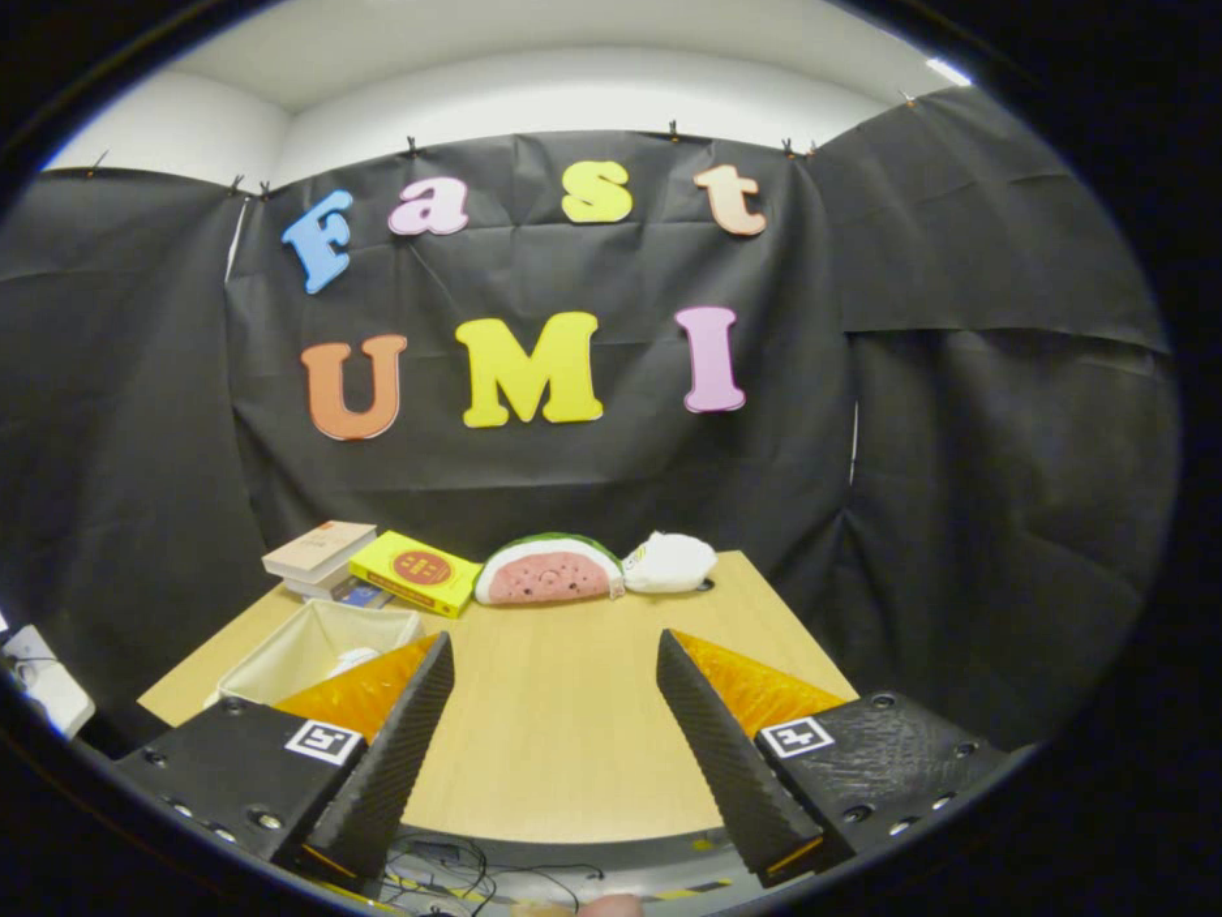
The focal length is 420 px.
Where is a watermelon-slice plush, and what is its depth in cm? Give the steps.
Position in the image: (554, 566)
Endpoints: (480, 572), (620, 562)
Span in the image = sqrt((620 - 480)**2 + (572 - 562)**2) = 140 px
Physical span ~ 28.1 cm
Distance = focal length * physical span / span in the image = 420 * 28.1 / 140 = 84.3 cm
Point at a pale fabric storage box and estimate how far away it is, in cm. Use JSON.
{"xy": [327, 628], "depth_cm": 53.4}
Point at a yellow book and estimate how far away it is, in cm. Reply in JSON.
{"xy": [398, 562], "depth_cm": 81.1}
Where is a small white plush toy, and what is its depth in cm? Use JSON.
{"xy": [670, 562], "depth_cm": 78.0}
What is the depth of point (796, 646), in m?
0.525
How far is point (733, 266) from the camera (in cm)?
98.6
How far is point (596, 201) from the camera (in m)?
0.984
